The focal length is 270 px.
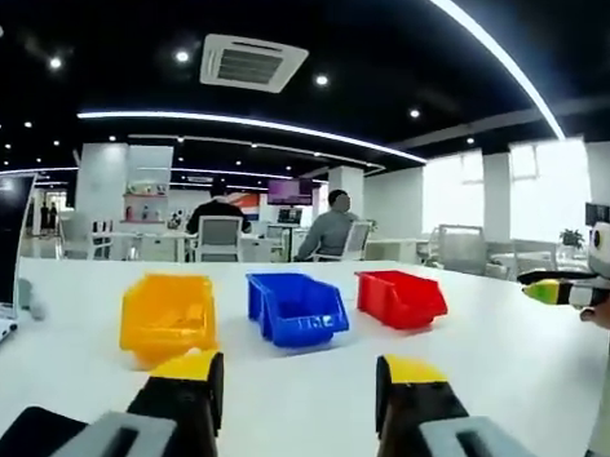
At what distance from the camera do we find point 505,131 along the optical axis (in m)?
3.47

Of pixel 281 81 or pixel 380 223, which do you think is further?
pixel 380 223

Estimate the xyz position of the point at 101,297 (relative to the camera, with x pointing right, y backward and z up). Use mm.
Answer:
(-437, -454, -149)

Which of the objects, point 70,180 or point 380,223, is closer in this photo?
point 70,180

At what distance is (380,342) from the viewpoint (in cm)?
37.8

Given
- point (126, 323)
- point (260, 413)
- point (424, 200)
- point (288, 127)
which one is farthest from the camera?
point (424, 200)

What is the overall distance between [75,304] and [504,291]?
111.4 centimetres

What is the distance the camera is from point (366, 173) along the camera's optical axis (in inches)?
243.97

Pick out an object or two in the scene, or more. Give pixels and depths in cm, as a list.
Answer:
- bench [284, 403]: 22.4 cm
- yellow bin [164, 315]: 38.7 cm

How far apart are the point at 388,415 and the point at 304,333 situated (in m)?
0.30

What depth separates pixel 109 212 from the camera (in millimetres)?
3960

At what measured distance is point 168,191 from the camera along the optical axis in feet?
11.95

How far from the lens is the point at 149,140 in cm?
435.8

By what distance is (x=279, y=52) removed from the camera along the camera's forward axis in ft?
6.79

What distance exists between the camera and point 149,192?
3500 millimetres

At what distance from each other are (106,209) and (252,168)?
2.97 m

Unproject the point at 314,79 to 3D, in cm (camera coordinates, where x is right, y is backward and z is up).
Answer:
(13.8, -299.3, 182.9)

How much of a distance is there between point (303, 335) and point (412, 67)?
322.9 centimetres
